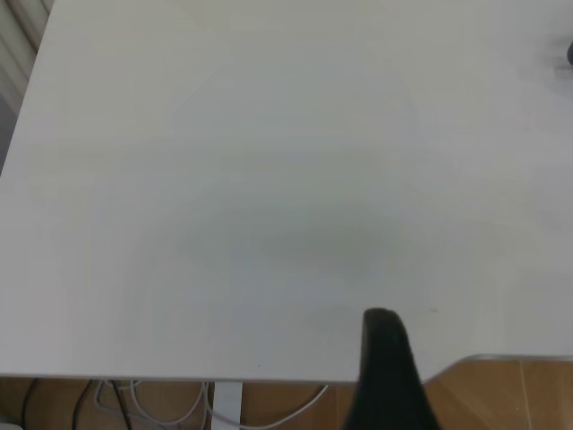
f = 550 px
**What depth does the camera see the spot at pixel [551, 167] at, in m?**
0.531 metres

**How much distance separates the camera from the spot at pixel [173, 398], in m?**
1.673 metres

**distance camera the spot at pixel [162, 307]
Measure in m.**
0.491 metres

**Depth to the spot at pixel [175, 70], please. Measure in m.**
0.603 metres

**how far away is the spot at pixel [211, 184] from the camera in this shot
Measure in m.**
0.541 metres

